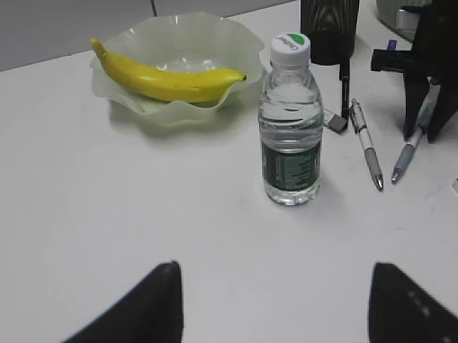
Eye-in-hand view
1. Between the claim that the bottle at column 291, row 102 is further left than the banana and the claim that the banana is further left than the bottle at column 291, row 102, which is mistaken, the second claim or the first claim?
The first claim
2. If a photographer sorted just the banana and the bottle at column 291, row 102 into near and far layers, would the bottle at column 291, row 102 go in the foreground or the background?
The foreground
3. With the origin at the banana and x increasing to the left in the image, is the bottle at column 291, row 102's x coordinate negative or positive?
Negative
